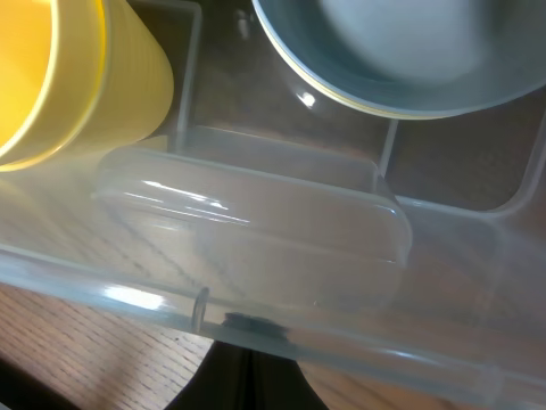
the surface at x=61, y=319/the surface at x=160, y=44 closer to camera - the surface at x=160, y=44
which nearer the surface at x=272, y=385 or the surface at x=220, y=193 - the surface at x=272, y=385
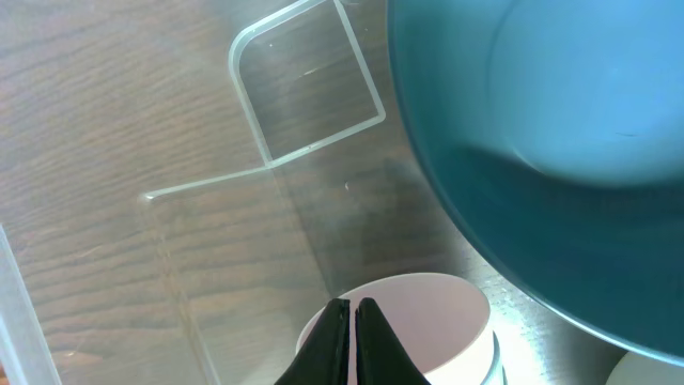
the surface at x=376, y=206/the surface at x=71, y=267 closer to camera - the surface at x=376, y=206
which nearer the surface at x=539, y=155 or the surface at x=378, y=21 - the surface at x=539, y=155
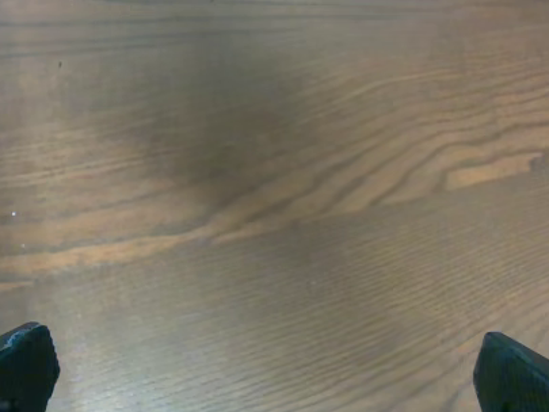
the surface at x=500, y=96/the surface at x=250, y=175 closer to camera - the surface at x=250, y=175
